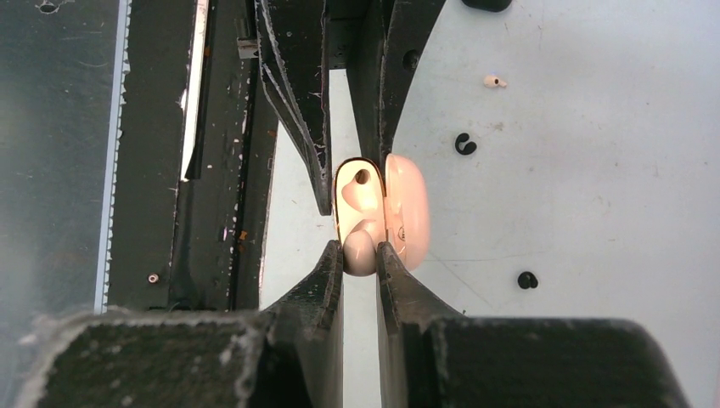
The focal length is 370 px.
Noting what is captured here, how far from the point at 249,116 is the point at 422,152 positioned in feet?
0.658

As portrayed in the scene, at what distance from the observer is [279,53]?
131 millimetres

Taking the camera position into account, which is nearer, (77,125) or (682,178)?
(77,125)

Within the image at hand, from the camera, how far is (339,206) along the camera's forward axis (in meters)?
0.164

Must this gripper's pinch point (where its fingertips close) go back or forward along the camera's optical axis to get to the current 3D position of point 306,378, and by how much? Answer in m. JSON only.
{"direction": "back", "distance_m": 0.097}

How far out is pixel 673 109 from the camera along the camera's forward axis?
1.688ft

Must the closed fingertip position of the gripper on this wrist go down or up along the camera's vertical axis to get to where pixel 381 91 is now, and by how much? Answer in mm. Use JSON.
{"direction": "up", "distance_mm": 66}

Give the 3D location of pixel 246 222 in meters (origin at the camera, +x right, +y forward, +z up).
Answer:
(-0.130, 0.407, -0.020)

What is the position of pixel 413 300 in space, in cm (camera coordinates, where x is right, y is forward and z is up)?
(1.2, 8.5, -2.2)

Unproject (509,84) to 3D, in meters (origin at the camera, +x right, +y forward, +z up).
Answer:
(0.184, 0.455, 0.150)

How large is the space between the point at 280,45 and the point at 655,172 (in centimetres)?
58.9

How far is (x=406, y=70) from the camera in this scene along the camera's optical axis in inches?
5.99

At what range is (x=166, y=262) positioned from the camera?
1.238 ft

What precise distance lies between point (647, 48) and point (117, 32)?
25.58 inches

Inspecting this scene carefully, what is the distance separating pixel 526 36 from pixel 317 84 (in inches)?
16.41

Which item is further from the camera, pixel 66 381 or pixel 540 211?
pixel 540 211

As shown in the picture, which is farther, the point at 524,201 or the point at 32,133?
the point at 524,201

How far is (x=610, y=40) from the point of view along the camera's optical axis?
0.484 m

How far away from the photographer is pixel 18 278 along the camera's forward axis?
35.1cm

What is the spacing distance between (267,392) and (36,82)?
1.470 ft

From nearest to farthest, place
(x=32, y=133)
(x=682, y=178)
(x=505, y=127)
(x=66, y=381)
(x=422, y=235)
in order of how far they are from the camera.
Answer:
(x=66, y=381) → (x=422, y=235) → (x=32, y=133) → (x=505, y=127) → (x=682, y=178)

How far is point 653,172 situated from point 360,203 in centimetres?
54.3

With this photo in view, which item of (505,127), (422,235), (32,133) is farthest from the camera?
(505,127)

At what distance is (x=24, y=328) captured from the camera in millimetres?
355

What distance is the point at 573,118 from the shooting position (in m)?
0.479

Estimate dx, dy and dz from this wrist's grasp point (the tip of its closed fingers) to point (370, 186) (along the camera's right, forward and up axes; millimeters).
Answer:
(4, 17, 26)

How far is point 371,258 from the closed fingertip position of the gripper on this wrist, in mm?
10
